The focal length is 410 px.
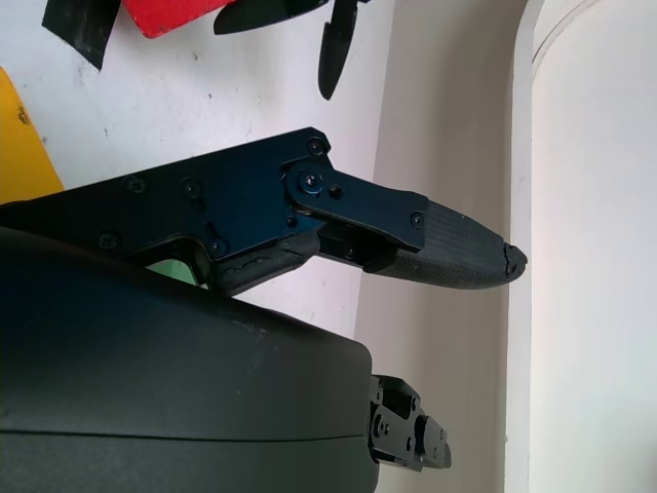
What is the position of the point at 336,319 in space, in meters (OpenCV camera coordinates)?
(-0.001, 0.109, 0.613)

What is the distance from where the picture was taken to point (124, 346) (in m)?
0.055

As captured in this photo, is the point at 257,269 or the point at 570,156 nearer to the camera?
the point at 257,269

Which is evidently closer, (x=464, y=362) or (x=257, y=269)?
(x=257, y=269)

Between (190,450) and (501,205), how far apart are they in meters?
0.932

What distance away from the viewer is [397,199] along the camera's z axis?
96 millimetres

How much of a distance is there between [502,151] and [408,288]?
0.456 metres

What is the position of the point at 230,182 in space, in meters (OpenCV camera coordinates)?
(-0.022, -0.013, 0.082)

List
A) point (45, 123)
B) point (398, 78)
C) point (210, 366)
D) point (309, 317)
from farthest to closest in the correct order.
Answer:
point (398, 78)
point (309, 317)
point (45, 123)
point (210, 366)

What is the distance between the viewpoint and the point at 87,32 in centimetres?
18.4

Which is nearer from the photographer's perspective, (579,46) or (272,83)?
(272,83)

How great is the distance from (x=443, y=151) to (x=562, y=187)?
271 millimetres

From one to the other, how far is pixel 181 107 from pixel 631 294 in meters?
0.880

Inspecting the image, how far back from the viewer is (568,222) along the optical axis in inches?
33.93

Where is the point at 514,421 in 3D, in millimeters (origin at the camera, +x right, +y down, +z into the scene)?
(281, 275, 634)

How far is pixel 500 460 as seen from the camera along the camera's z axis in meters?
0.644

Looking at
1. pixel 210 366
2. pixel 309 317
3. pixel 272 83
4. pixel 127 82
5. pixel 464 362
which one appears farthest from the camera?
pixel 464 362

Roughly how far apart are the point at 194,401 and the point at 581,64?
1168mm

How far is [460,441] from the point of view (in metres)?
0.682

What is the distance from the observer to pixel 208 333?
0.211 feet

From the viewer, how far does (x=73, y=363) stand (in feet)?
0.165

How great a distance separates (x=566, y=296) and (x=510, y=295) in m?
0.212

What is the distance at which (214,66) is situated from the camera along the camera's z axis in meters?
0.279
